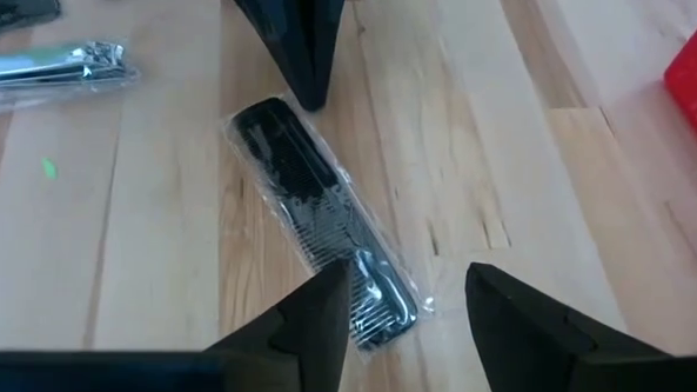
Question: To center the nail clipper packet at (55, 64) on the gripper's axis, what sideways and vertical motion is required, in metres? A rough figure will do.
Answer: left: 0.15, up: 0.06

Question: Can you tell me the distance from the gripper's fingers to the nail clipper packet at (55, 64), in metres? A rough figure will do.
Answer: 0.19

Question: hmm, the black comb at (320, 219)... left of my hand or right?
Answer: left

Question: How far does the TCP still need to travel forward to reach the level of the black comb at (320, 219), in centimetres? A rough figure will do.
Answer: 6

